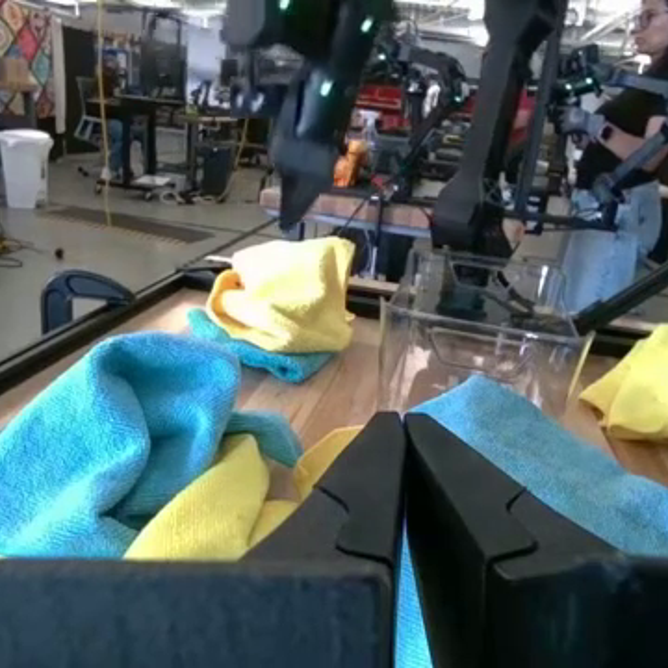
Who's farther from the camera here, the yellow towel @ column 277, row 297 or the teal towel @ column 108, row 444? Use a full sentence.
Of the pair the yellow towel @ column 277, row 297 and the teal towel @ column 108, row 444, the one farther out is the yellow towel.
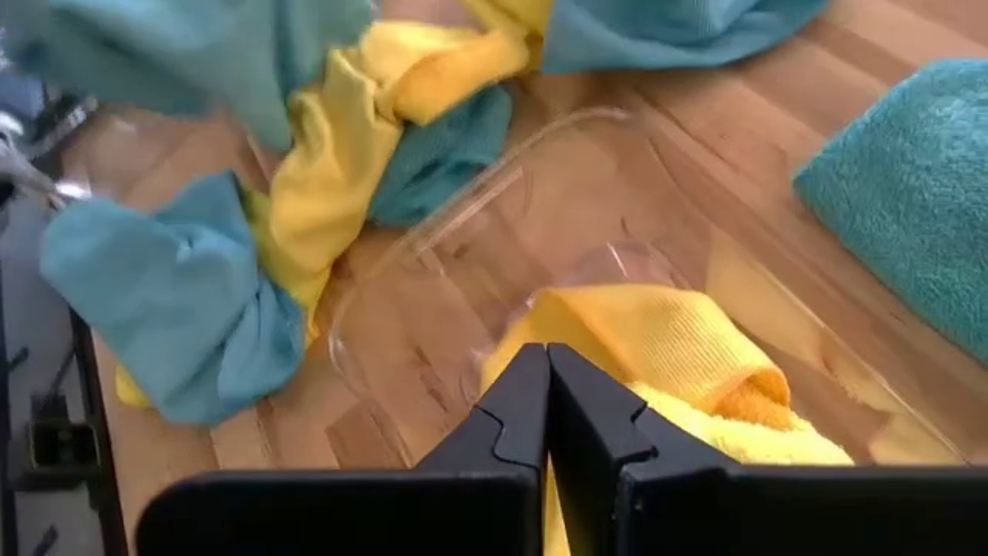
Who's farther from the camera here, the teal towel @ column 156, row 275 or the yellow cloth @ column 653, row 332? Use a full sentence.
Of the pair the teal towel @ column 156, row 275 and the yellow cloth @ column 653, row 332, the one farther out is the teal towel.
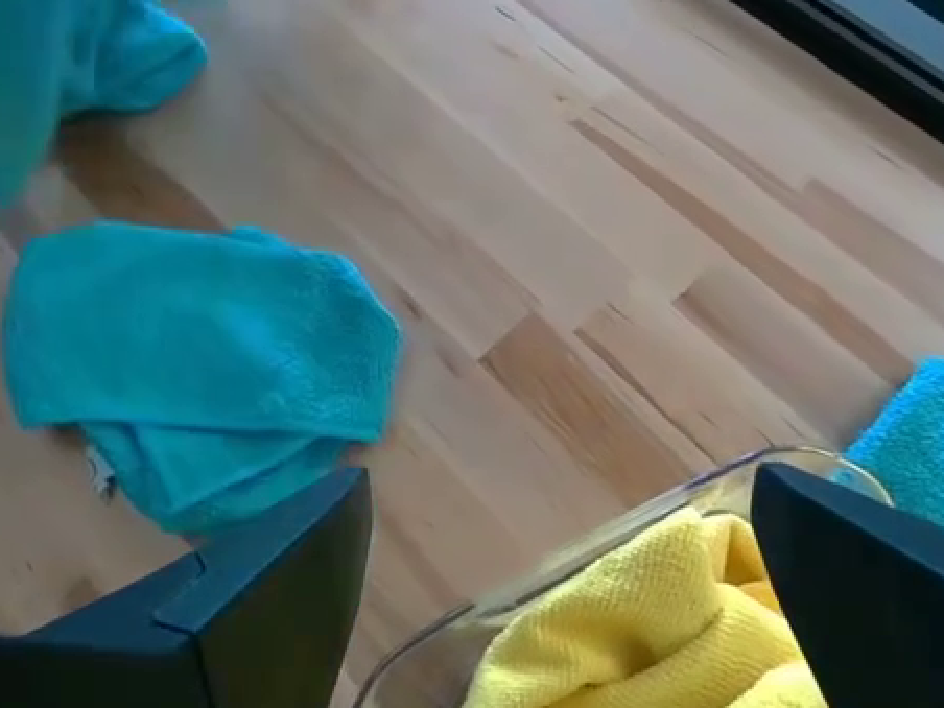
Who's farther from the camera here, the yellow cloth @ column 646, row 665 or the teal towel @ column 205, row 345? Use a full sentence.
Of the pair the yellow cloth @ column 646, row 665 and the teal towel @ column 205, row 345, the one farther out is the teal towel.
